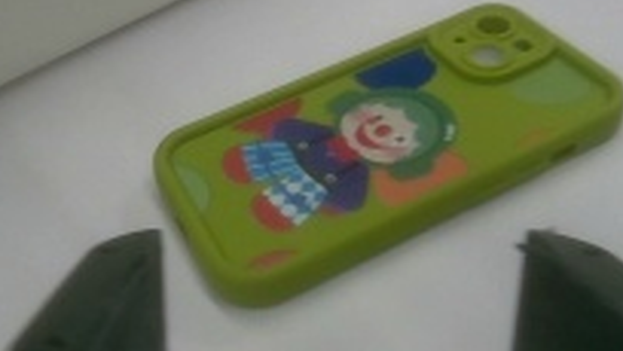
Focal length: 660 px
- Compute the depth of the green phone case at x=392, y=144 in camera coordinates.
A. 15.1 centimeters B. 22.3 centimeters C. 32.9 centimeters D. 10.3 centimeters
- B
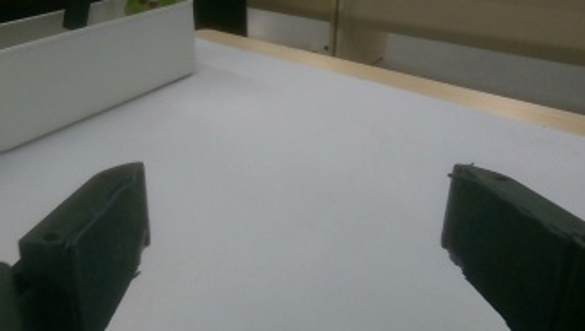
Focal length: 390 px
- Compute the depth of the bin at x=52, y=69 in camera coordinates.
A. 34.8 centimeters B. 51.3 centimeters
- A
